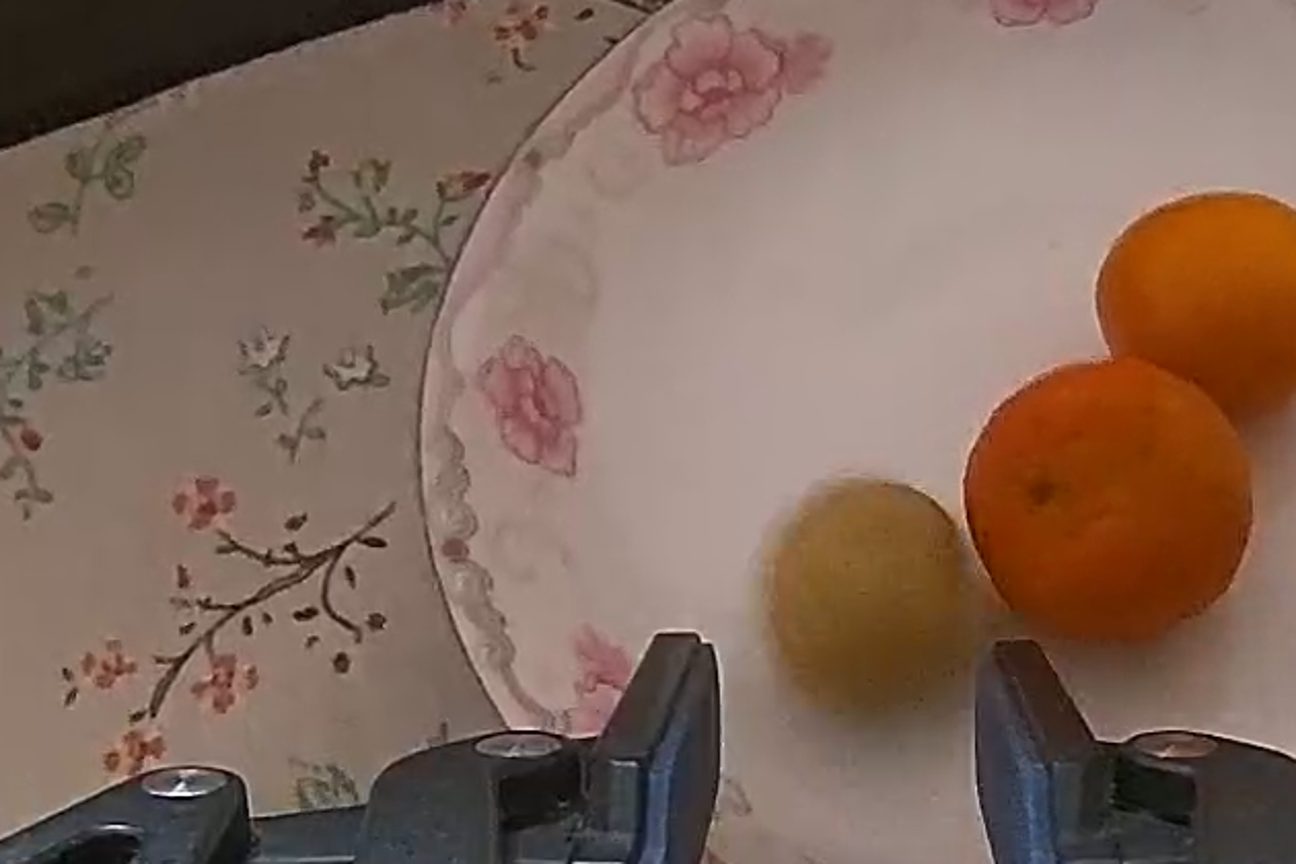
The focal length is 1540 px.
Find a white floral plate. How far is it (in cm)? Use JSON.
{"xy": [842, 190], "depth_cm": 24.9}
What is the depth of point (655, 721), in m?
0.12
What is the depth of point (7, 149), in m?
0.29
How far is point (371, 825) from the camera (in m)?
0.09
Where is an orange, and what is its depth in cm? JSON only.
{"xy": [1105, 488], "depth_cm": 18.3}
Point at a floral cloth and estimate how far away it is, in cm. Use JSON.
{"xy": [19, 488], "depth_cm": 24.4}
